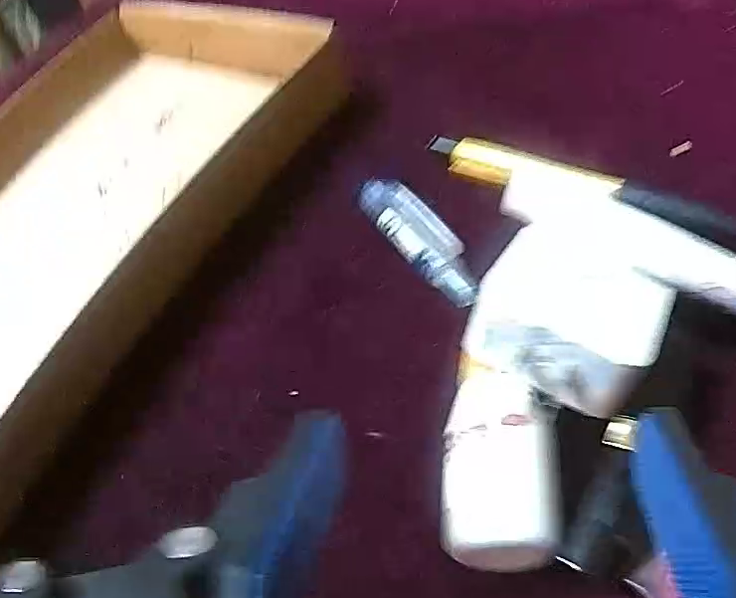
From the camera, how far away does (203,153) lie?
0.951 feet

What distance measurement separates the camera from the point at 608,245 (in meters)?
0.160

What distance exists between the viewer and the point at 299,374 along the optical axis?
0.681ft

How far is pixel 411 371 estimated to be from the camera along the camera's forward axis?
19.7 centimetres

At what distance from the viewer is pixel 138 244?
20.9 cm

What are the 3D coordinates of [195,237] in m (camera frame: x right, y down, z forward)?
(-0.068, -0.023, 0.232)

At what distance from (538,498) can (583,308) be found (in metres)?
0.050

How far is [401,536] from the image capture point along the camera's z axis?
0.167 meters

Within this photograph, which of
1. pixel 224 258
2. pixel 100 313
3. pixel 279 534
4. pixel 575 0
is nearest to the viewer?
pixel 279 534

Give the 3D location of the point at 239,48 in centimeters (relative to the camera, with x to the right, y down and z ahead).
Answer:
(-7.5, -13.4, 31.0)

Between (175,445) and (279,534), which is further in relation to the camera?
(175,445)

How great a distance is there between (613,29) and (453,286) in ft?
0.566

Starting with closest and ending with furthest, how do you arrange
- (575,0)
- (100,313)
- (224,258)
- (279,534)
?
(279,534)
(100,313)
(224,258)
(575,0)

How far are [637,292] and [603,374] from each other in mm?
26

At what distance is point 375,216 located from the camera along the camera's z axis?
23.8 cm

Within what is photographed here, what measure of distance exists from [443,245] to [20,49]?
106.0cm

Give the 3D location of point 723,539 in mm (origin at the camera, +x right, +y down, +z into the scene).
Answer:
(47, 35, 70)

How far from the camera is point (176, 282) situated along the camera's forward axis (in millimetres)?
233

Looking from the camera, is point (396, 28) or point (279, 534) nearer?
point (279, 534)

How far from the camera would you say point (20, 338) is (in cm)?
25.5

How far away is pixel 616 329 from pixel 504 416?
3.6 centimetres

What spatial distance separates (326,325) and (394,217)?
0.049 metres

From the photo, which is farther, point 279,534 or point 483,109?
point 483,109
